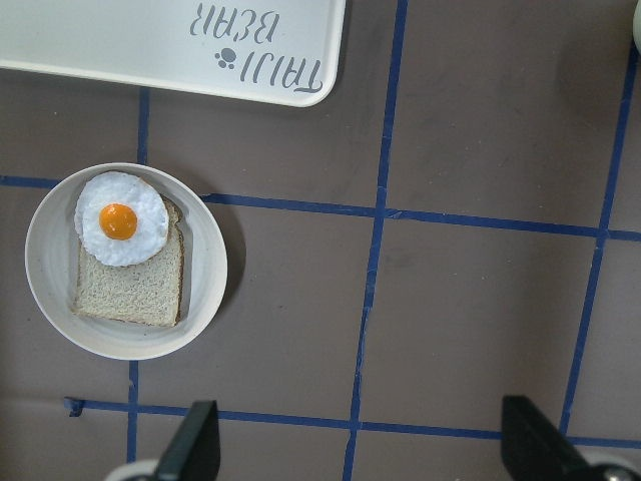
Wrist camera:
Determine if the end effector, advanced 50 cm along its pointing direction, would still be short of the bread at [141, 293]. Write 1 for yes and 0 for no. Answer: 0
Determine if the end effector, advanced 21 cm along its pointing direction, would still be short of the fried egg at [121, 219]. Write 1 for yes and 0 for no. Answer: 1
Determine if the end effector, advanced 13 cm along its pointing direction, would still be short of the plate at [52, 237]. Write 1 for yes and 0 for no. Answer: 1
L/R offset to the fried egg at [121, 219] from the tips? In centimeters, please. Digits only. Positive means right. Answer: -20.5
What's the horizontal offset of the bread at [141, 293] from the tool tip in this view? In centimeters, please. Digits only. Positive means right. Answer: -19.6
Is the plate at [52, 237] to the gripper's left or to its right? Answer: left
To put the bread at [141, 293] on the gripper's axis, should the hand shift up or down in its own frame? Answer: down
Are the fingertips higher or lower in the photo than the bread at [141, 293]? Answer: lower
